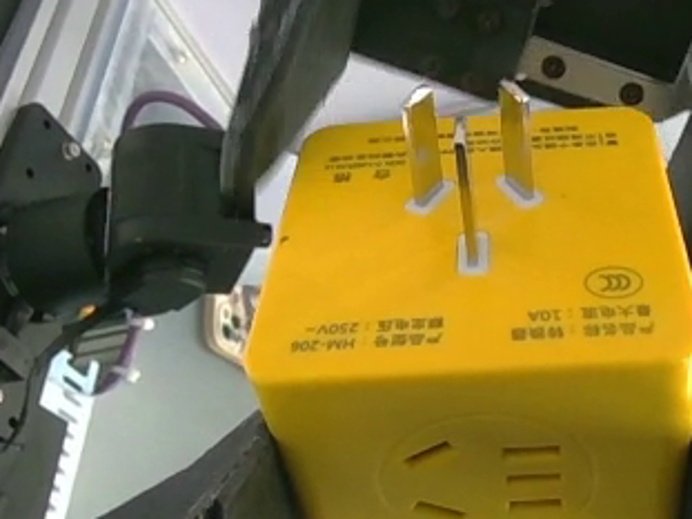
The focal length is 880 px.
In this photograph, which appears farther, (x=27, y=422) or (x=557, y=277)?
(x=27, y=422)

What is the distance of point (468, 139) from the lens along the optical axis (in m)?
0.14

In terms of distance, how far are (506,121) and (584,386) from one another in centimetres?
4.2

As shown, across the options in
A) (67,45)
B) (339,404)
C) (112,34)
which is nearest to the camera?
(339,404)

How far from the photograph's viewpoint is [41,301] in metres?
0.50

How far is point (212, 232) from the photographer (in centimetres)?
44.4

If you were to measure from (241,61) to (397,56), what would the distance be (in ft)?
2.04

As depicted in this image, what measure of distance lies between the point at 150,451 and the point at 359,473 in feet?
1.67

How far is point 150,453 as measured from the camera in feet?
1.98

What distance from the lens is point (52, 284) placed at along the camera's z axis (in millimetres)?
490

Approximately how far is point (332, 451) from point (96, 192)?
401mm

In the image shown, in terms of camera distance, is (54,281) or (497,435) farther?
(54,281)

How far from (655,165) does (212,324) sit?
589 mm

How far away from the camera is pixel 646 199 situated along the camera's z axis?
12.0 centimetres

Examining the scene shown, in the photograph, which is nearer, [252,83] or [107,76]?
[252,83]

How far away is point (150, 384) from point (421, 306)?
53.3cm

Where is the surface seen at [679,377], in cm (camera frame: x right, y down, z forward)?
(4.1, 1.4, 10.1)

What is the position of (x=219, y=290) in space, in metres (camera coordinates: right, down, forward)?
(-0.066, 0.017, 0.485)

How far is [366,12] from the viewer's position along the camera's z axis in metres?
0.20

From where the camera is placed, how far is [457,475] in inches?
4.70

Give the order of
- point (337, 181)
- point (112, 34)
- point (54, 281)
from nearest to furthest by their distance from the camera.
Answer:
point (337, 181) < point (54, 281) < point (112, 34)

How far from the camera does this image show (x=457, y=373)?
106 millimetres

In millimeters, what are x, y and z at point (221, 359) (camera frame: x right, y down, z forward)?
(-95, 80, 712)
